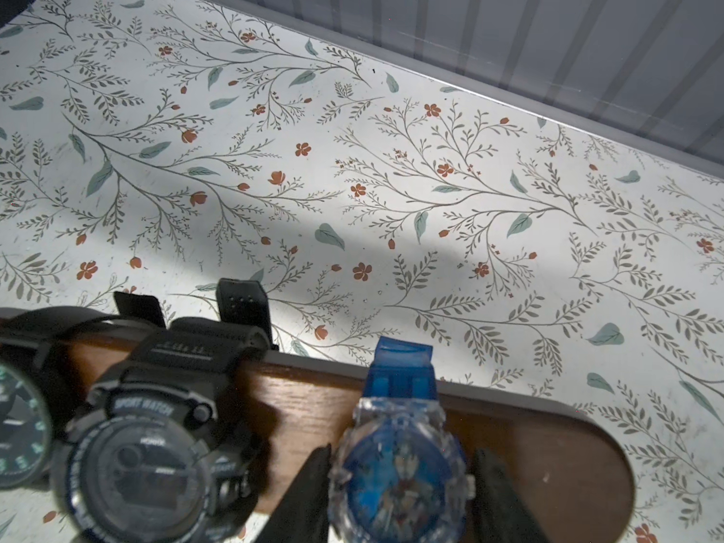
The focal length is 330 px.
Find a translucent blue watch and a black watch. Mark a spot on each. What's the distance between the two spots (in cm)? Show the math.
Translucent blue watch: at (402, 488), depth: about 8.0 cm
Black watch: at (157, 468), depth: about 8.9 cm
Offset across the image: about 6.7 cm
Depth offset = 8.9 - 8.0 = 0.9 cm
Distance = sqrt(offset across the image^2 + depth offset^2) = sqrt(6.7^2 + 0.9^2) = 6.8 cm
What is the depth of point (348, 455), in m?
0.081
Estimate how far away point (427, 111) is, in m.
0.357
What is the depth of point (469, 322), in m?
0.277
